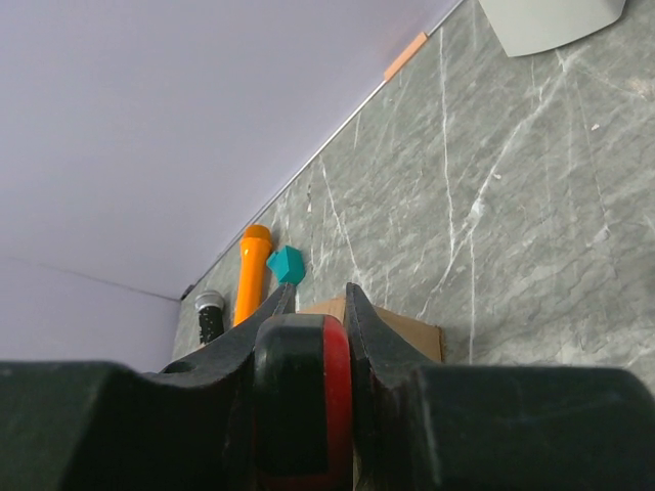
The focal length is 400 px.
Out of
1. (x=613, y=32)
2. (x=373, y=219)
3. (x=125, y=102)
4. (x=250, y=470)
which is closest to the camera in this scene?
(x=250, y=470)

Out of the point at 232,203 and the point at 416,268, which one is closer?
the point at 416,268

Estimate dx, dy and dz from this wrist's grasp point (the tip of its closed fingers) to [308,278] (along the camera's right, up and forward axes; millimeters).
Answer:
(-29, -27, 372)

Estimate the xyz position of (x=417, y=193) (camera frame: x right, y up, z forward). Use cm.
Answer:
(8.4, 5.1, 41.2)

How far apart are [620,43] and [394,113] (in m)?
0.249

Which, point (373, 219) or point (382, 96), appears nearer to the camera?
point (373, 219)

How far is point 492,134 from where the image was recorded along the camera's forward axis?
36.0cm

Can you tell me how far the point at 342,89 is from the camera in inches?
23.21

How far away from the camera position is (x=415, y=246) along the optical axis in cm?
38.8

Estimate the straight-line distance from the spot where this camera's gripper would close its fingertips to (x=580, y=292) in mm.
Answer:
192

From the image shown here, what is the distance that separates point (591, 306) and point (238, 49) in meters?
0.499

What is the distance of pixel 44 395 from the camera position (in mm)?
32

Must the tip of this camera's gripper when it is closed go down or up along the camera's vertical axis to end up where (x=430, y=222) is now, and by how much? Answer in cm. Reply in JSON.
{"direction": "up", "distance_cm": 3.8}

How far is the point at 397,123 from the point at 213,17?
26.3 cm

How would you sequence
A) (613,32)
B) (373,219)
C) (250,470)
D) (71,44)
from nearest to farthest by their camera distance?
1. (250,470)
2. (613,32)
3. (373,219)
4. (71,44)

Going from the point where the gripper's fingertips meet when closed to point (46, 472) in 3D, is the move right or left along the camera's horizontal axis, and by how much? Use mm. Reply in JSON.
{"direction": "left", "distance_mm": 16}

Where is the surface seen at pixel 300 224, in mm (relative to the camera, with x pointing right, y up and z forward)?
(-51, 28, 597)

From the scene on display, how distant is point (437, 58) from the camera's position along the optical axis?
0.469 m

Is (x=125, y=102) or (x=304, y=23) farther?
(x=125, y=102)

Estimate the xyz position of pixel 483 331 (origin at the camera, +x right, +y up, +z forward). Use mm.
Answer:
(110, -66, 297)

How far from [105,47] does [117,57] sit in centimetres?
1.6

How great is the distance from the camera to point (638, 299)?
22.6 cm

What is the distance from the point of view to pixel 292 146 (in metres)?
0.663

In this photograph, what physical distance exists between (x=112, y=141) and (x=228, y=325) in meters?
0.345

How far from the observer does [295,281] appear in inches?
21.01

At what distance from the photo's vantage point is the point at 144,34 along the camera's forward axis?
19.73 inches

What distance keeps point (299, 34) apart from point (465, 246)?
1.192 feet
